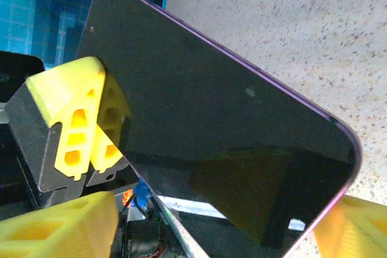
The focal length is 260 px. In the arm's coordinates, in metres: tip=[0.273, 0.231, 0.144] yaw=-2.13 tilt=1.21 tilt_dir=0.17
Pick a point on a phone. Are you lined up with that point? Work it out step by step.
Phone: pixel (215, 127)
Where the gripper would land if lowered straight down: (213, 204)
Error right in the image: about 0.014 m
Error up in the image: about 0.025 m
Image right, in the arm's axes = (cos(yaw), sin(yaw)) = (cos(-2.13), sin(-2.13)) = (-0.531, -0.848)
Image up, in the arm's axes = (-sin(yaw), cos(yaw)) = (0.848, -0.531)
Move = error right * image right + error up * image up = 0.014 * (-0.531, -0.848) + 0.025 * (0.848, -0.531) = (0.014, -0.025) m
Goal = tip + move = (0.273, 0.231) + (0.014, -0.025) = (0.287, 0.206) m
Length of the move = sqrt(0.014^2 + (-0.025)^2) = 0.029 m
Lined up (within 0.02 m)? 0.029 >= 0.02, so no
